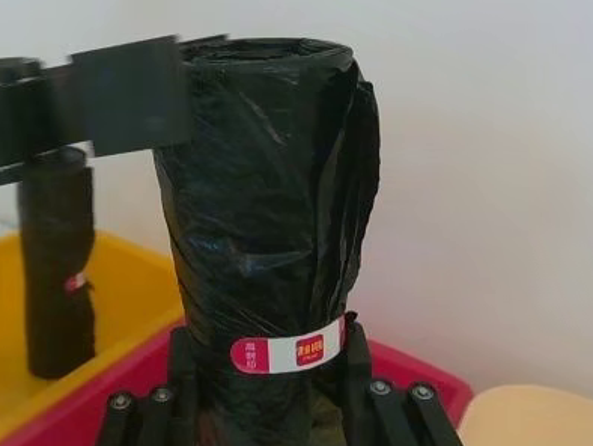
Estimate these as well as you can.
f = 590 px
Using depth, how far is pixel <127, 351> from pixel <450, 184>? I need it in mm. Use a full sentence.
The 3D distance between pixel <127, 351> and pixel <450, 184> comes to 227 mm.
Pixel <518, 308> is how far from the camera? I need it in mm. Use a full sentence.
In camera coordinates, pixel <518, 308> has a depth of 398 mm.
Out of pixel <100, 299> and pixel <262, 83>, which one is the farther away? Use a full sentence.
Between pixel <100, 299> and pixel <262, 83>, the greater distance from the camera belongs to pixel <100, 299>.
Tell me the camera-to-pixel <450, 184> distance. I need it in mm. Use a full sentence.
The range from the camera to pixel <450, 184> is 391 mm.
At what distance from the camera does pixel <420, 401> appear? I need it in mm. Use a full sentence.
Along the camera's viewing axis, pixel <420, 401> is 150 mm out.
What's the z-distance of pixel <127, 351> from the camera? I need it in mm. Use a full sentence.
Along the camera's viewing axis, pixel <127, 351> is 329 mm out.
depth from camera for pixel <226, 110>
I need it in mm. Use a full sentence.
Relative to the camera, pixel <226, 110> sits at a depth of 120 mm.
